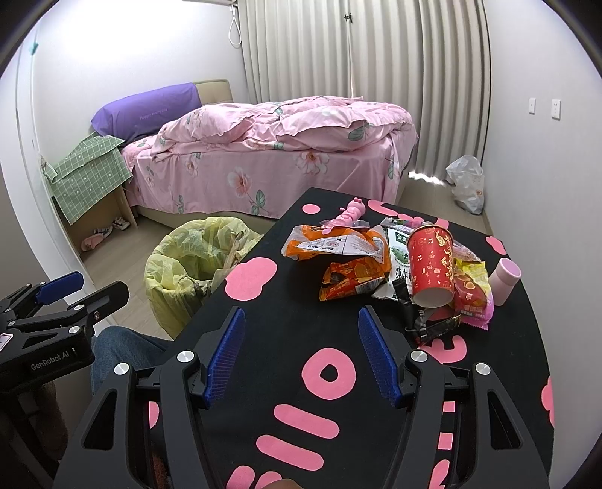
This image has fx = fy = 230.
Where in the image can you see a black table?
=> [286, 312]
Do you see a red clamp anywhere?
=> No.
